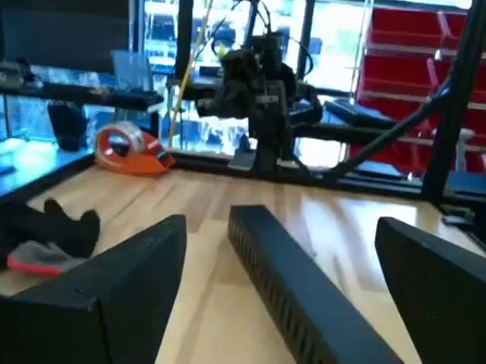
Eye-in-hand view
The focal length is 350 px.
If the lens is focused on the red tape dispenser, should I tell the photographer to turn the focus farther or nearer to sharpen the long black slotted plastic channel?
[A] nearer [B] farther
[A] nearer
Which side of the red tape dispenser would you tap to send it away from the middle of the picture, right or left?
[A] left [B] right
[B] right
If the camera may only move in a straight line, which of the red tape dispenser or the long black slotted plastic channel is the longer trip to bump?
[A] the long black slotted plastic channel [B] the red tape dispenser
[B] the red tape dispenser
Measured horizontally, which is nearer the right border of the photo: the red tape dispenser or the long black slotted plastic channel?
[A] the long black slotted plastic channel [B] the red tape dispenser
[A] the long black slotted plastic channel
